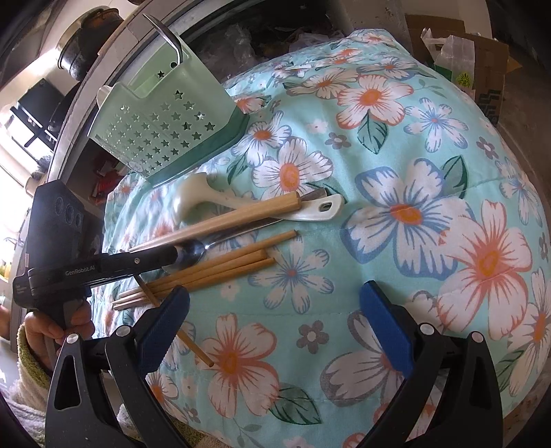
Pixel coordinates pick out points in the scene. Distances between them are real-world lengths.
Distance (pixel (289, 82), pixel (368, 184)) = 0.18 m
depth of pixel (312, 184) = 0.13 m
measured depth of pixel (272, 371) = 0.10 m
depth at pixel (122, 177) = 0.88 m
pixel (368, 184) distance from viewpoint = 0.11 m
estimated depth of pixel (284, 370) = 0.10 m
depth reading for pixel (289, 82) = 0.21 m
